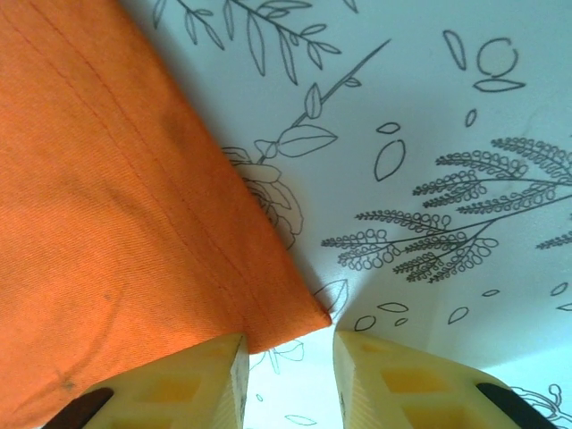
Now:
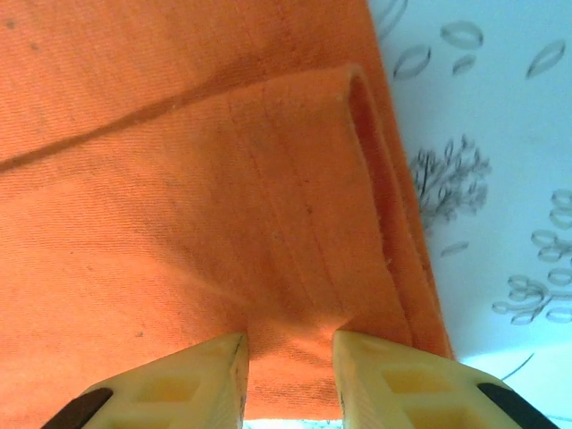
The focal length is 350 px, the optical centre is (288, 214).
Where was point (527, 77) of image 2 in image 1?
[449, 325]
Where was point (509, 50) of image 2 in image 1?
[429, 313]
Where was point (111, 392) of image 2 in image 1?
on the gripper
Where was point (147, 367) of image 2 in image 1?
on the gripper
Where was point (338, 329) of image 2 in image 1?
moved
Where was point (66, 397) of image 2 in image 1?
out of view
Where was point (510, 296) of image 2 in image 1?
out of view
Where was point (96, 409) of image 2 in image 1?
on the gripper
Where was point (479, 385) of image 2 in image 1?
on the gripper
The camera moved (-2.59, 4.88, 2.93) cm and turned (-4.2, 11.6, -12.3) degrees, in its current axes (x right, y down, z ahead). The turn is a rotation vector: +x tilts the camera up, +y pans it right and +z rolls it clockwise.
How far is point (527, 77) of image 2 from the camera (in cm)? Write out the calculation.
In image 1: (449, 325)
Lens distortion: small
Without the rotation = (449, 325) rotated by (4.2, -11.6, 12.3) degrees = (346, 313)
Shift in y = 313 - 77 = 236 px
Pixels from centre = 313 - 214 = 99 px
Depth = (focal length · move down - pixels from centre · move ahead) / shift = (350 · 4.88 - 99 · 2.93) / 236 = (1708 - 290.07) / 236 = 1417.93 / 236 = 6.0 cm
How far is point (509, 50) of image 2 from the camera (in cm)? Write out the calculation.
In image 1: (429, 313)
Lens distortion: small
Without the rotation = (429, 313) rotated by (4.2, -11.6, 12.3) degrees = (331, 300)
Shift in y = 300 - 50 = 250 px
Pixels from centre = 300 - 214 = 86 px
Depth = (focal length · move down - pixels from centre · move ahead) / shift = (350 · 4.88 - 86 · 2.93) / 250 = (1708 - 251.98) / 250 = 1456.02 / 250 = 5.8 cm
